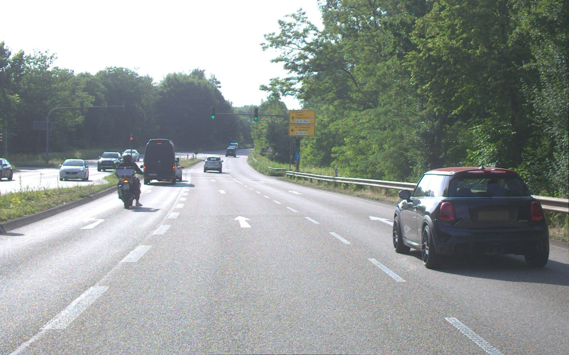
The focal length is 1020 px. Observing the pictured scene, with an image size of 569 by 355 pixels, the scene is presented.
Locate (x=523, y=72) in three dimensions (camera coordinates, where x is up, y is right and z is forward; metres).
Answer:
(3.19, 7.63, 32.22)

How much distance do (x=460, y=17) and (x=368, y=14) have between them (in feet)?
104

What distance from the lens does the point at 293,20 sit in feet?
222

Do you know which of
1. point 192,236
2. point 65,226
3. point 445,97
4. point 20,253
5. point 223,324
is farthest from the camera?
point 445,97

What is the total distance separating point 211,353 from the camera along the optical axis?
8174 millimetres

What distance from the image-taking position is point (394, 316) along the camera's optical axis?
10120 millimetres

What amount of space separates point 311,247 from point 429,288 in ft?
19.6

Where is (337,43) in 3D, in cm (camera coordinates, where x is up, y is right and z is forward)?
(867, 366, 6762)

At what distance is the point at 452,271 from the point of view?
13299mm

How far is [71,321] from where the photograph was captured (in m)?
9.69

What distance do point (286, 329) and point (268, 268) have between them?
5328 millimetres

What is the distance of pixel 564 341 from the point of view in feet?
28.6

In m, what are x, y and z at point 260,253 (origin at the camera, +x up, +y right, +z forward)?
(-1.32, -0.37, 16.99)

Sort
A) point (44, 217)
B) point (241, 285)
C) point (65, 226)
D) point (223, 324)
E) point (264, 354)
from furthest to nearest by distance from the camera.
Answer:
point (44, 217), point (65, 226), point (241, 285), point (223, 324), point (264, 354)

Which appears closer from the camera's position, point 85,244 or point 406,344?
point 406,344

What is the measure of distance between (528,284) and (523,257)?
411mm

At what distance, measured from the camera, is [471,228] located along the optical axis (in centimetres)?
1316

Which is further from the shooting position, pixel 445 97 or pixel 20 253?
pixel 445 97

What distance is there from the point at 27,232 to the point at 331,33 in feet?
162

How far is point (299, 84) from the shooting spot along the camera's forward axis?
2582 inches

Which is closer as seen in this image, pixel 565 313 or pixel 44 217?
pixel 565 313

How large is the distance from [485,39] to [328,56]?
34.4 metres

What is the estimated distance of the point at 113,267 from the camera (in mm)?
14590
